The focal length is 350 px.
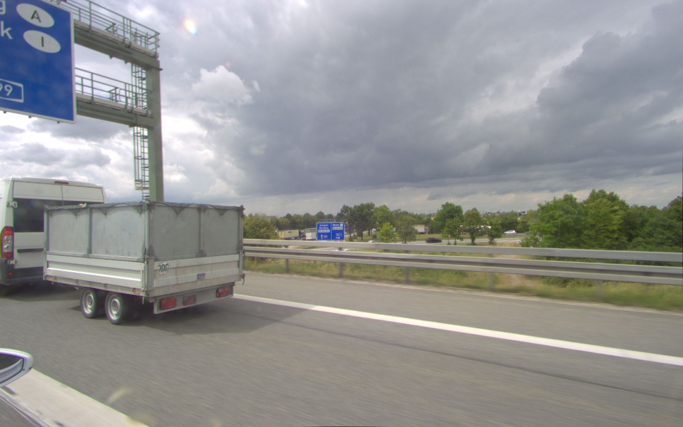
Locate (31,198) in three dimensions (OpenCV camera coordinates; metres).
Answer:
(-6.06, -0.42, 6.82)

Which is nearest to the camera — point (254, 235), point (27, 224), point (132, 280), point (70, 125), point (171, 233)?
point (171, 233)

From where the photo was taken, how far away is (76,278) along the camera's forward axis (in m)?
5.64

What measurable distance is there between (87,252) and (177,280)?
222 centimetres

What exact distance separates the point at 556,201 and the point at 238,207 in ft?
177

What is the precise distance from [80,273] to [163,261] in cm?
216

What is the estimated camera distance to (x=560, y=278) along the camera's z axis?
22.8ft

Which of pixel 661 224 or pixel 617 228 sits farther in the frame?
pixel 661 224

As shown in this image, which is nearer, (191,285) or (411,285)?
(191,285)

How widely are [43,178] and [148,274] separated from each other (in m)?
3.36

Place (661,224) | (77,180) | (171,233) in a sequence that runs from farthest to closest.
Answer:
(661,224), (77,180), (171,233)

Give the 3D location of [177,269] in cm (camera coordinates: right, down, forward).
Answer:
(-211, 61, 448)

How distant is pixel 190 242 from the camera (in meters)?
4.66

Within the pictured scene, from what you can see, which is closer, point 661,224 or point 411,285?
point 411,285

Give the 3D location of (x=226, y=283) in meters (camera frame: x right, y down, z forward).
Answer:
(-1.72, 0.90, 5.21)

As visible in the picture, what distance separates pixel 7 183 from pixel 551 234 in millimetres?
56318

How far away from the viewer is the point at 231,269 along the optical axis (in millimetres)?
5347

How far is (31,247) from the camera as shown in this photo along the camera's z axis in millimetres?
6756

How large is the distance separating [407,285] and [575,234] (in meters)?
47.3

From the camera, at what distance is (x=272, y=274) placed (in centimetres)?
1103

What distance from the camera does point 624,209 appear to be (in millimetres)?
47168

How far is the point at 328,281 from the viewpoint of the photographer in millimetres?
9055

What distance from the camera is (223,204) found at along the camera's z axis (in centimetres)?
516
